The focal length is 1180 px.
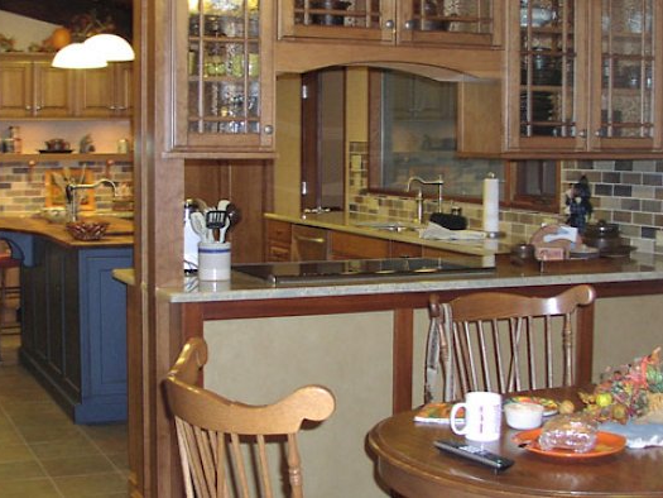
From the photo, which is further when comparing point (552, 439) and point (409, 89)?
point (409, 89)

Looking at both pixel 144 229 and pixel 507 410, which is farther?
pixel 144 229

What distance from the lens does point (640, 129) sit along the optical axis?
4.85 metres

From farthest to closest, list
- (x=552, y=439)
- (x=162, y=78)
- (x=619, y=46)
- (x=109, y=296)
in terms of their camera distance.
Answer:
1. (x=109, y=296)
2. (x=619, y=46)
3. (x=162, y=78)
4. (x=552, y=439)

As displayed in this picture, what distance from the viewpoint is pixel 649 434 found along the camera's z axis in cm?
252

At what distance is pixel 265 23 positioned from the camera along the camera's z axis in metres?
4.02

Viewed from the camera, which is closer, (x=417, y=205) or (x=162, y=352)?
(x=162, y=352)

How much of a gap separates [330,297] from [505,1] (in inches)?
53.2

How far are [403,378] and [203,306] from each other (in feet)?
2.67

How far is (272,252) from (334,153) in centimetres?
82

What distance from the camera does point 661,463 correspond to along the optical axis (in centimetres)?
234

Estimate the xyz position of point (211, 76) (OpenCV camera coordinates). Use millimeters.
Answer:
(-403, -579, 3965)

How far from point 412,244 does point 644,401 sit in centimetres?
339

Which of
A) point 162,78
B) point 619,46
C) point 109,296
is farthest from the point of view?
point 109,296

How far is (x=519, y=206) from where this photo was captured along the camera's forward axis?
20.1ft

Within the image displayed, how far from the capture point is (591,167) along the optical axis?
5567mm

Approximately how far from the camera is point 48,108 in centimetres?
965

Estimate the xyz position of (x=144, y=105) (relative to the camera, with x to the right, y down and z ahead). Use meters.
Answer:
(-0.65, -0.50, 4.12)

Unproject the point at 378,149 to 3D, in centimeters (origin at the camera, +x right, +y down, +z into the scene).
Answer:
(29, -61, 723)

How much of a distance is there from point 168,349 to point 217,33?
108 centimetres

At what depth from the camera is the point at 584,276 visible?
177 inches

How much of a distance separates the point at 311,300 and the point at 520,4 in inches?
57.1

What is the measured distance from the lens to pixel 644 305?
4669 millimetres
